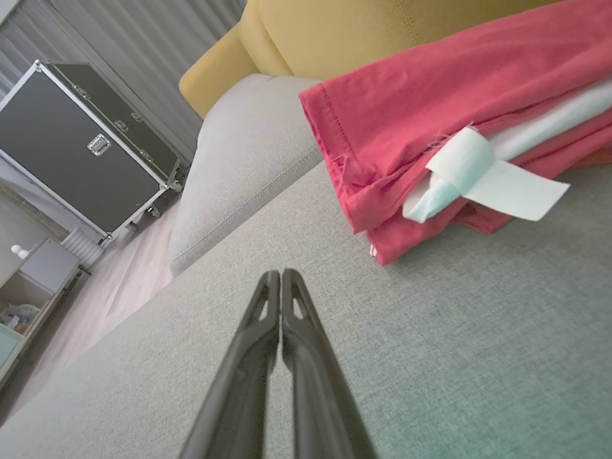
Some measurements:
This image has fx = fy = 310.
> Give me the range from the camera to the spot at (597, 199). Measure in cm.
16.3
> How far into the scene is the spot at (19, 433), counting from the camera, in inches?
14.0
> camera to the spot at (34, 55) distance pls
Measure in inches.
108.8
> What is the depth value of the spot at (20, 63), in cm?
276.5
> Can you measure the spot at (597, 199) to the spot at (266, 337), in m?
0.181
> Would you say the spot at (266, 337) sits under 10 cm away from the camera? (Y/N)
Y
